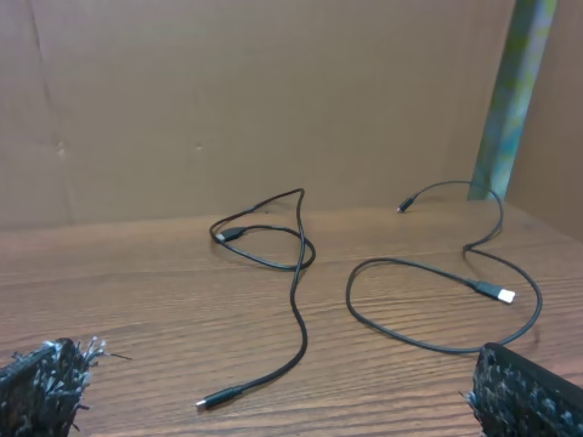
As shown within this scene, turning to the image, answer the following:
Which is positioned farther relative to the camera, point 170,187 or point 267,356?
point 170,187

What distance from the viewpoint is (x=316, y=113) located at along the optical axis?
59.6 centimetres

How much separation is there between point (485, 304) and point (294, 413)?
25.4 cm

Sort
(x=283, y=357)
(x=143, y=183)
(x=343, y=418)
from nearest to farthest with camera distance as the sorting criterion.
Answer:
(x=343, y=418) → (x=283, y=357) → (x=143, y=183)

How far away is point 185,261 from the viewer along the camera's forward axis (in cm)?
50.0

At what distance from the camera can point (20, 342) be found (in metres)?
0.358

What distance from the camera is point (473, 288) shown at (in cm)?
45.9

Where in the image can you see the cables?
[269, 378]

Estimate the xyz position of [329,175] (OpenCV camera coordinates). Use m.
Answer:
(0.062, -0.070, 0.641)

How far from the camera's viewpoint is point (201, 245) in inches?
21.18

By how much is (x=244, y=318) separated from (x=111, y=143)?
0.338 meters

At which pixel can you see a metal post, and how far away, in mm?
[519, 85], 653 mm

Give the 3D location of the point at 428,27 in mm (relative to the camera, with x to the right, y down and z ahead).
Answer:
(198, -278, 571)

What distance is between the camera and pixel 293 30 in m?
0.543

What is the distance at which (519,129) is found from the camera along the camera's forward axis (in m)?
0.672

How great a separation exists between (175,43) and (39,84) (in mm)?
188

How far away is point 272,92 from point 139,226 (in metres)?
0.280

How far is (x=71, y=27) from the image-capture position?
49.3cm

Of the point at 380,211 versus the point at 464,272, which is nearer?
the point at 464,272
